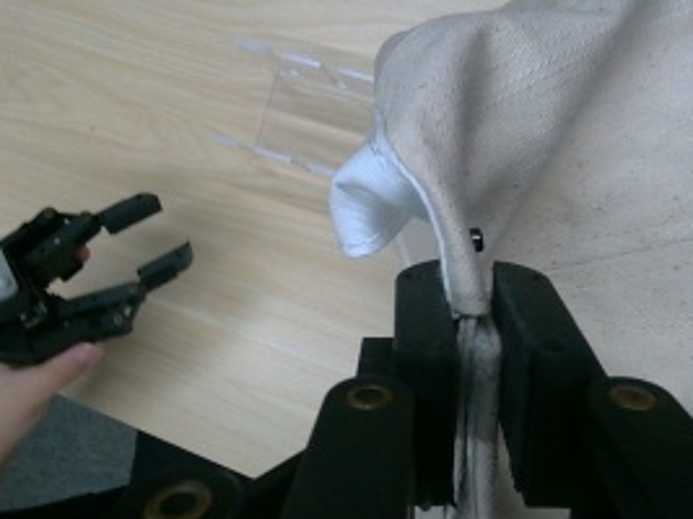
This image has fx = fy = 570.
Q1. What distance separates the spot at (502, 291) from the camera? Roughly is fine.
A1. 9 centimeters.

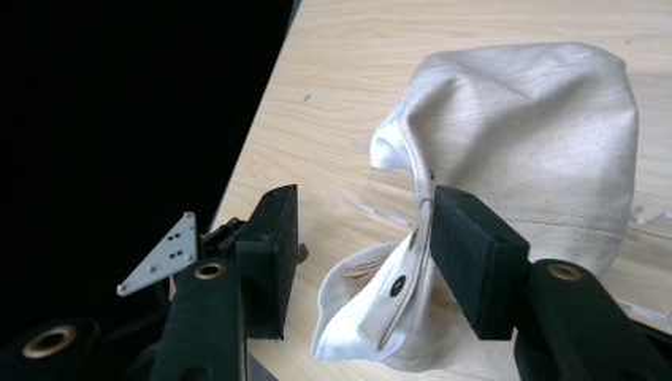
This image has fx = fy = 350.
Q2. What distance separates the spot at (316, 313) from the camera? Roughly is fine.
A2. 43 centimeters.

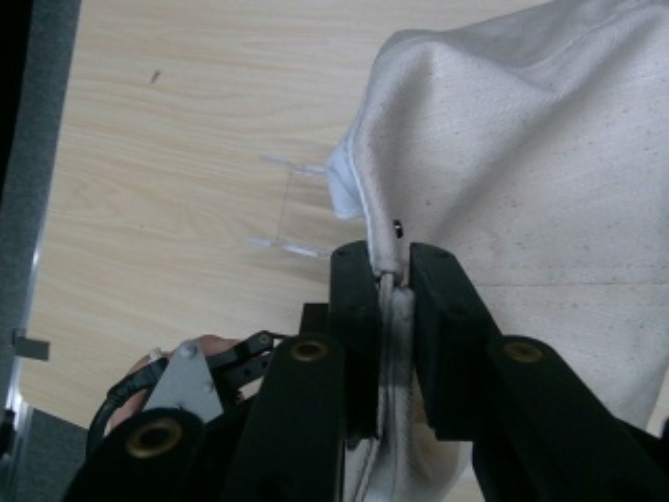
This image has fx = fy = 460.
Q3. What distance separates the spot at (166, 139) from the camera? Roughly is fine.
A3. 46 centimeters.

